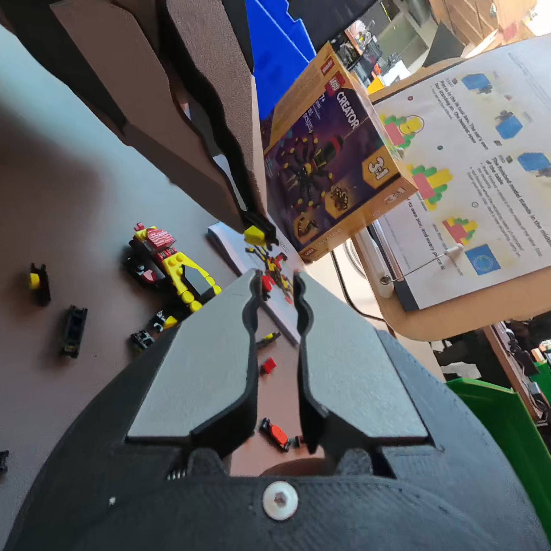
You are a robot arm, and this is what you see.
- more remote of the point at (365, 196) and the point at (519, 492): The point at (365, 196)
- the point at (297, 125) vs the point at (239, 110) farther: The point at (297, 125)
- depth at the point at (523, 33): 521cm
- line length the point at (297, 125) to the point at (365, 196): 14cm
